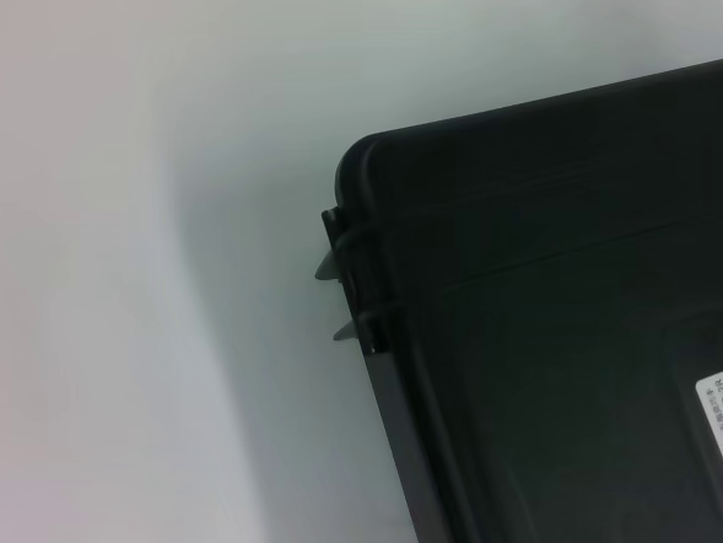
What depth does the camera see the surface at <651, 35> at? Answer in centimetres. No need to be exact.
44 centimetres
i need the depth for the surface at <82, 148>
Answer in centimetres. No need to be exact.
37 centimetres
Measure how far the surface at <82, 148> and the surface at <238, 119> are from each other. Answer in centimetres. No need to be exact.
8 centimetres
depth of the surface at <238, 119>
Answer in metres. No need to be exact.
0.38 metres
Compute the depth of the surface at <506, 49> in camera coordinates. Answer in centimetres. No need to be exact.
42 centimetres
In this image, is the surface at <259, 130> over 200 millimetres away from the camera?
yes
